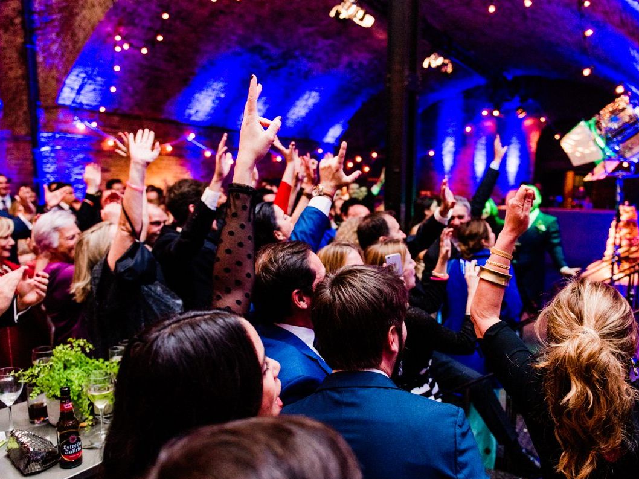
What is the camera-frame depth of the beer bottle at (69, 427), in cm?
185.5
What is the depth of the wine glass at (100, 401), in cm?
197.6
